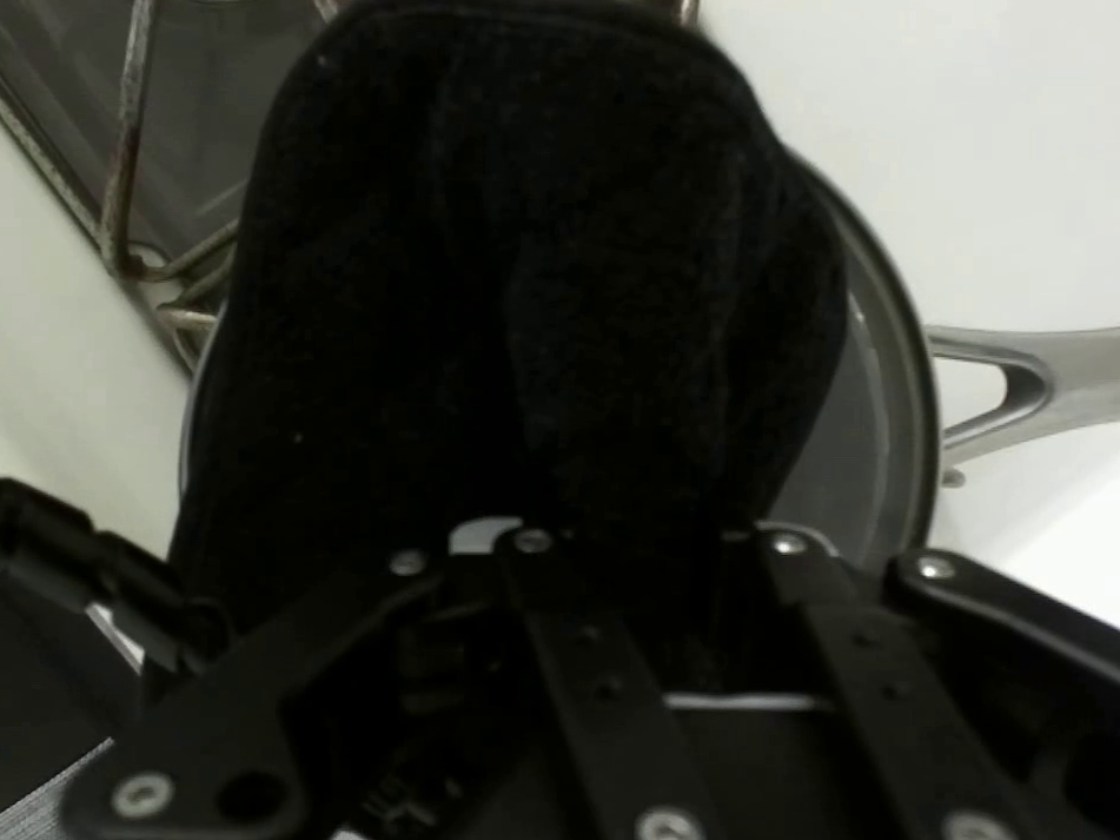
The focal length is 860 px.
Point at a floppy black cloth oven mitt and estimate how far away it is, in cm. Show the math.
Pixel: (531, 337)
Edges: (233, 275), (823, 397)
Apparent size = sqrt((823 - 233)**2 + (397 - 275)**2) = 602 px
Real size ~ 10.7 cm
Depth = focal length * real size / apparent size = 860 * 10.7 / 602 = 15.3 cm
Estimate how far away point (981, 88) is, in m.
0.33
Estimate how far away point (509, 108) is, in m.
0.14
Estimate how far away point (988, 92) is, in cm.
33.2
